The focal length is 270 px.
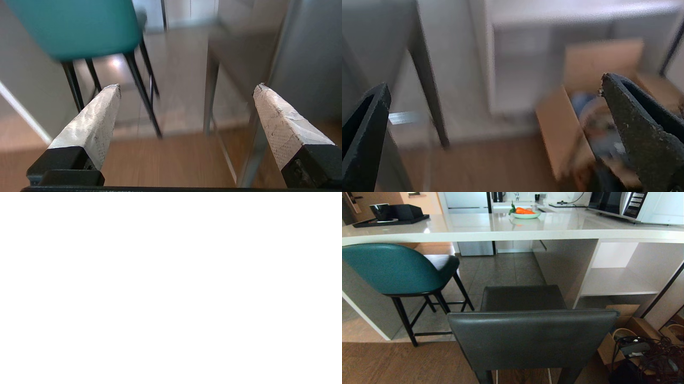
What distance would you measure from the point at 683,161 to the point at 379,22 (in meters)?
0.570

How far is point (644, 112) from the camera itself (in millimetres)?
97

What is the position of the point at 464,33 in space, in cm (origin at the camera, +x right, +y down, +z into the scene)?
(-28.3, -35.8, 155.8)

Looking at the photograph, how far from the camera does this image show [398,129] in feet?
3.354

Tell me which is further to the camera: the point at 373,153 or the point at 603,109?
the point at 603,109

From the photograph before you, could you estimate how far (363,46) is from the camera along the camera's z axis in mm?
451

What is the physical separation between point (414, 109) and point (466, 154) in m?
0.318

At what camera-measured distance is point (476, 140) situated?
39.56 inches

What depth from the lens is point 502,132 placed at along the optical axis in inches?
40.81

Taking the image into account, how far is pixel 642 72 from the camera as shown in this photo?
39.21 inches

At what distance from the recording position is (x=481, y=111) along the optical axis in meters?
1.111

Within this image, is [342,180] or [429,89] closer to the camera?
[342,180]

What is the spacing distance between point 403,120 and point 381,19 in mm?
605

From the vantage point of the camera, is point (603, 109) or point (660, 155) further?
point (603, 109)

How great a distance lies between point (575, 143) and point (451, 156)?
0.437 meters

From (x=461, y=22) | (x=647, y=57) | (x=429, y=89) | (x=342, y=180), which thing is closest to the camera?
(x=342, y=180)

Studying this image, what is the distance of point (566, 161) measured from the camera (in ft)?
2.405

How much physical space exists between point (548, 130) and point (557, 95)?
4.72 inches

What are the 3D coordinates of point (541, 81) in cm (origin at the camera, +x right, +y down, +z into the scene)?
(10.4, -5.4, 106.3)

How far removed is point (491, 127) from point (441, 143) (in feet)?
0.728

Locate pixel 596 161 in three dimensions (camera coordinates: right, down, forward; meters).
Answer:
(0.195, 0.156, 0.680)

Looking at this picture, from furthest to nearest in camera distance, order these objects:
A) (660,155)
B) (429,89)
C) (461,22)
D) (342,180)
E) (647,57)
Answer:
(461,22) > (647,57) > (429,89) > (660,155) > (342,180)

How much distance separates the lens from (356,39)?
47.0cm
